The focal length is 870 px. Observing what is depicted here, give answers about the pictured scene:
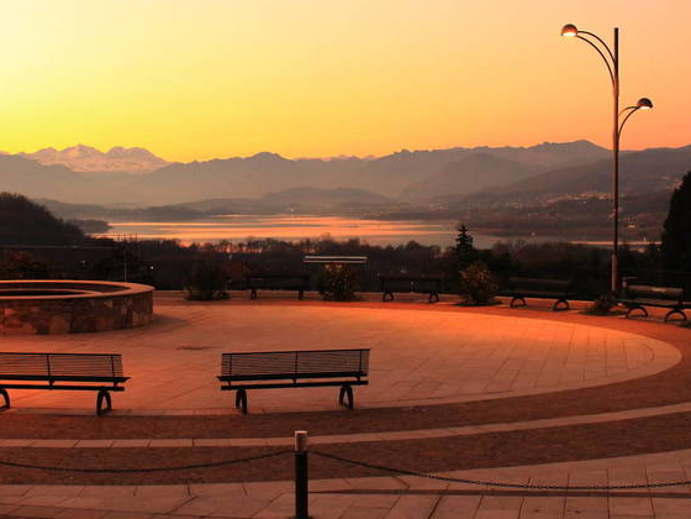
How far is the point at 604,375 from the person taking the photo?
48.1 feet

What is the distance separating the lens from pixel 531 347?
1768cm

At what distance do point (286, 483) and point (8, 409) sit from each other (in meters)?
5.40

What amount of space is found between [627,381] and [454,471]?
6282 millimetres

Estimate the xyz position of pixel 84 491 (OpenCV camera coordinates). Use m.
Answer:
(-2.47, 2.19, 8.25)

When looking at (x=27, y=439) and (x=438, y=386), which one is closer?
(x=27, y=439)

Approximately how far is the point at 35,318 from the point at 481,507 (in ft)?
48.1

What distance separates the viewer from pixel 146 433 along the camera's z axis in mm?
10633

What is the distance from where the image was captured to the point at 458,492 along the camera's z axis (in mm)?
8015

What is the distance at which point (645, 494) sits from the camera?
7.80 metres

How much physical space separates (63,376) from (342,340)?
25.5 ft

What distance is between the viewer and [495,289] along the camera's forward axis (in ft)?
85.6

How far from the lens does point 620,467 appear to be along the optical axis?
8.83 meters

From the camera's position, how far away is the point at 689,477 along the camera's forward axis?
330 inches

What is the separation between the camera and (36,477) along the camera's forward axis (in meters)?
8.75

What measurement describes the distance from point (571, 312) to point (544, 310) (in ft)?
2.54

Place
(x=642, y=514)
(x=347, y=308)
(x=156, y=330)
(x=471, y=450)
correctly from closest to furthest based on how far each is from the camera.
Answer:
(x=642, y=514) → (x=471, y=450) → (x=156, y=330) → (x=347, y=308)

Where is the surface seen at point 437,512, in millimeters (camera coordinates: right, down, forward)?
(786, 2157, 7442)

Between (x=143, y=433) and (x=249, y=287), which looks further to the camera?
(x=249, y=287)

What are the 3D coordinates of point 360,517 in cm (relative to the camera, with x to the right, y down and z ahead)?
(13, 216, 732)

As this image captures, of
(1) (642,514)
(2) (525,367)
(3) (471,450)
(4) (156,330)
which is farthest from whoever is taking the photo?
(4) (156,330)

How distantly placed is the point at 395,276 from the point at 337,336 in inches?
401

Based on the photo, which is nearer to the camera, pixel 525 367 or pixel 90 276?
pixel 525 367
